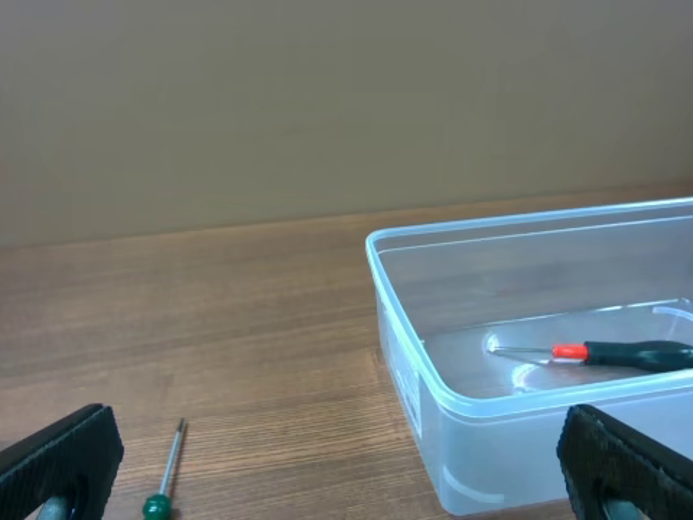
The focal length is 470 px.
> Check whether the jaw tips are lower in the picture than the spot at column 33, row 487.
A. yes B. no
B
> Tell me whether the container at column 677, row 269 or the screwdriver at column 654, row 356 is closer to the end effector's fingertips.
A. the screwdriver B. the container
A
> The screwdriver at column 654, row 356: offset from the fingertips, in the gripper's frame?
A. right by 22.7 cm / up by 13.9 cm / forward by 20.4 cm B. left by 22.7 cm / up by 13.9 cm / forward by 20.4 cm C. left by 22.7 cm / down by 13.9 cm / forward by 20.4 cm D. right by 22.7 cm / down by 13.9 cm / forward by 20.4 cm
D
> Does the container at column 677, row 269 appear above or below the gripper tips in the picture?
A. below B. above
B
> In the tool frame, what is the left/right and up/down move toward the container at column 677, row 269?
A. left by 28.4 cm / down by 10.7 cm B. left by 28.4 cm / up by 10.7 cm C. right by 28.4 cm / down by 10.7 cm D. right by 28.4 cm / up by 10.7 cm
C
